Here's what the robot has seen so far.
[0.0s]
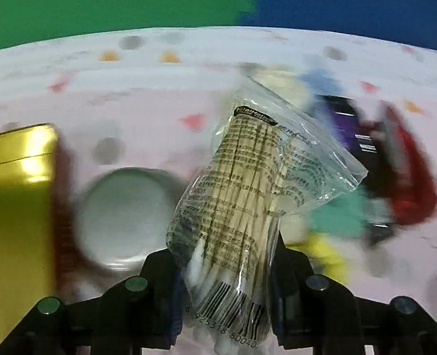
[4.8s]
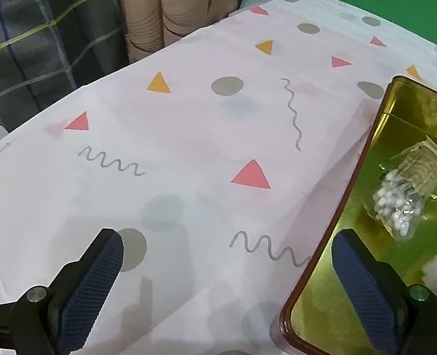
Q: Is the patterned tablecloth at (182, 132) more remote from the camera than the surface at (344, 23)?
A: no
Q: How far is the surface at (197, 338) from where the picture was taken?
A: 15.6 centimeters from the camera.
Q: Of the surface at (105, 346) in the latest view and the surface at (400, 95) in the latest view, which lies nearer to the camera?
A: The surface at (105, 346) in the latest view, by the look of it.
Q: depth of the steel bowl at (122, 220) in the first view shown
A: The camera is 21.4 centimeters from the steel bowl at (122, 220) in the first view shown.
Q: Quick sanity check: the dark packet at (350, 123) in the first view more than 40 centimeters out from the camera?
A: no
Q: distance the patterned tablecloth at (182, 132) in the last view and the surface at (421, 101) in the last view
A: Around 22.0 centimeters, point to point.
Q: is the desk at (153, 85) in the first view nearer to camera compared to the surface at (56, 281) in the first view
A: no
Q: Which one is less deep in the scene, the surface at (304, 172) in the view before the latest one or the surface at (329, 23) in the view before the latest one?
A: The surface at (304, 172) in the view before the latest one, by the look of it.
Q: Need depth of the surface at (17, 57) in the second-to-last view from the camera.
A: Estimated at 35.7 centimeters.
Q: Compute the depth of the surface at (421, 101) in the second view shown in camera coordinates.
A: Roughly 21.8 centimeters from the viewpoint.
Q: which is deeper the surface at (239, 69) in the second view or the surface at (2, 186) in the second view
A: The surface at (239, 69) in the second view, by depth.
